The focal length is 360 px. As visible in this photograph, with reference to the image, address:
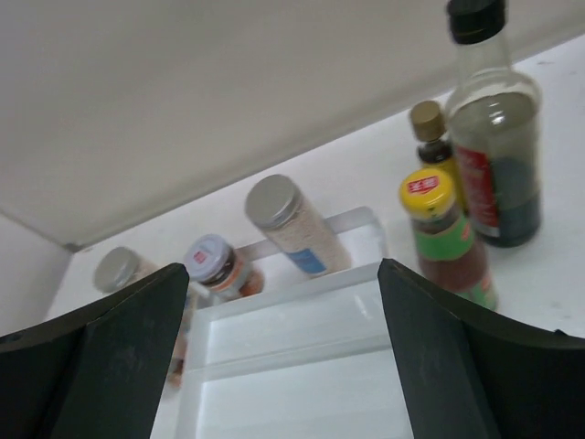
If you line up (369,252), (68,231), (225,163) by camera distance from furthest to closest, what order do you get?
(68,231) > (225,163) > (369,252)

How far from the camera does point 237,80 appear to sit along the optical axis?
0.541m

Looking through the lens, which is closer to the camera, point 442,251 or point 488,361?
point 488,361

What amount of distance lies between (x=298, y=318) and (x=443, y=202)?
26.9 cm

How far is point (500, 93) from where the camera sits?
24.3 cm

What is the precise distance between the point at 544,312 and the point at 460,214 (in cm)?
16.5

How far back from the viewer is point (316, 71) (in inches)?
20.95

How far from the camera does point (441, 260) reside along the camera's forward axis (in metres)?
0.257

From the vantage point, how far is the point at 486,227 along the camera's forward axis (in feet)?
1.136

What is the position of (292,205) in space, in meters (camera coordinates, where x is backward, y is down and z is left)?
(-0.342, -0.017, 0.002)

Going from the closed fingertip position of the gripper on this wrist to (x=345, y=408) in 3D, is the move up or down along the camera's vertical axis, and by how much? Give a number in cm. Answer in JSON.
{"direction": "down", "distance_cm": 16.6}

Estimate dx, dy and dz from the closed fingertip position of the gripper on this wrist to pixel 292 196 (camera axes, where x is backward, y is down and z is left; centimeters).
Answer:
(-19.3, -4.4, -0.3)

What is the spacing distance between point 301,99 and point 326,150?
3.59 inches

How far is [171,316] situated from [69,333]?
55mm

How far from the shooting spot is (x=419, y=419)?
0.104 m

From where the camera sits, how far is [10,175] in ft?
2.263

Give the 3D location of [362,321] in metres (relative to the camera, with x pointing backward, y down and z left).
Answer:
(-0.398, 0.109, -0.076)

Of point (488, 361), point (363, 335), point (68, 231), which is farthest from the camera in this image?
point (68, 231)

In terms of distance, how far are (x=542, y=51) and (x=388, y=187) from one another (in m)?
0.285

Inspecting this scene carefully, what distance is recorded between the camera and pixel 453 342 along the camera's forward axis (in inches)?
3.12

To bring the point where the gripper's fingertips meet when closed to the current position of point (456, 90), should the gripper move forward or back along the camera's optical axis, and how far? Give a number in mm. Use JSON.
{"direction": "forward", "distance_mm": 114}

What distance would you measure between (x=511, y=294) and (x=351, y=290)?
0.539 feet

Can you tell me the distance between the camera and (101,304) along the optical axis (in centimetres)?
9.8

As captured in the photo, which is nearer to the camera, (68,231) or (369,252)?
(369,252)

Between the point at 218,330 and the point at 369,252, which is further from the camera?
the point at 218,330

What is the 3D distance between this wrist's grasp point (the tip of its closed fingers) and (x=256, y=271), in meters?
0.348

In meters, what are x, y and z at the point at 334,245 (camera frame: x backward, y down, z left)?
(-0.410, 0.026, -0.045)
